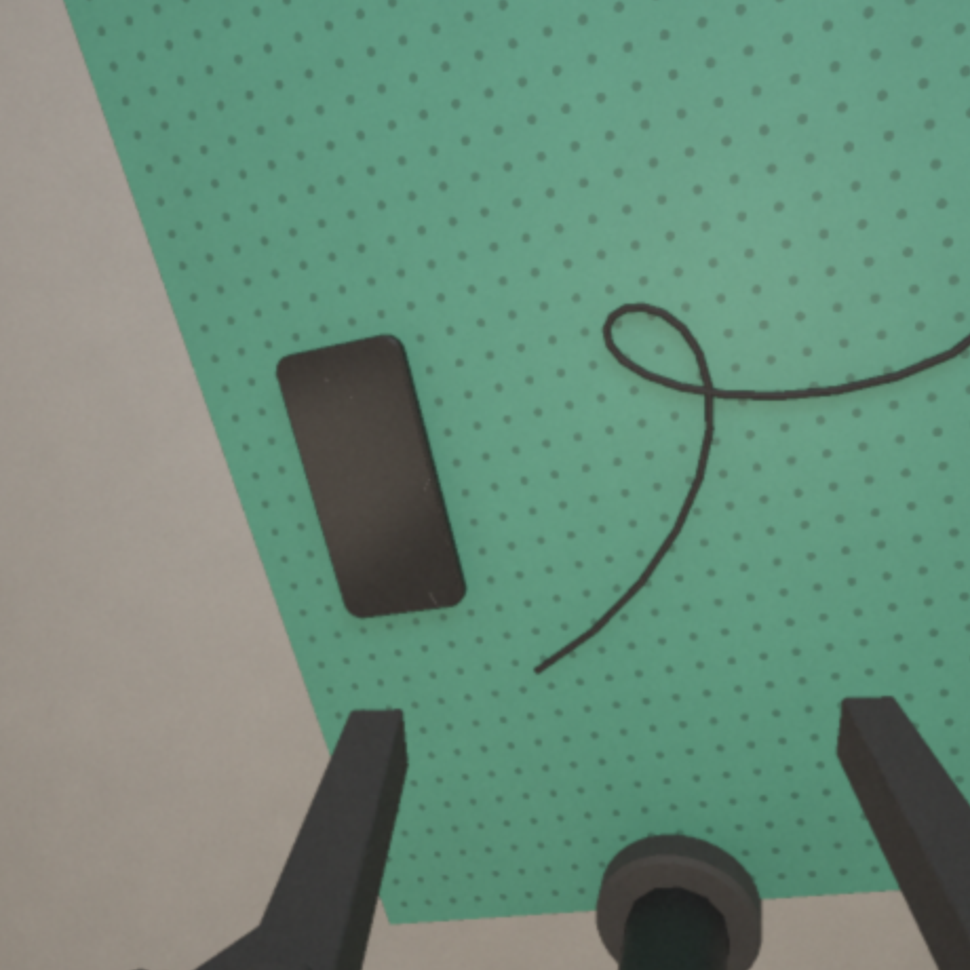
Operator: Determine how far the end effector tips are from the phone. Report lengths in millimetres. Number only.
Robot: 321
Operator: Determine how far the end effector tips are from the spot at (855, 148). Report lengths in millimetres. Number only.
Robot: 308
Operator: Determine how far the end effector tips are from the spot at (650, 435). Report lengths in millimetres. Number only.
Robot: 282
